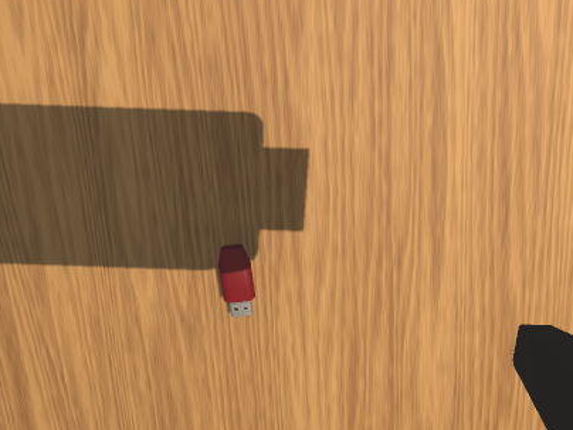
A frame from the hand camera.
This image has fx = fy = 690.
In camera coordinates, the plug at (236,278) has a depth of 25 cm.
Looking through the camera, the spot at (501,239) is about 25 cm away.
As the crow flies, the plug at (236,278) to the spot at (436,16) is 11 cm.
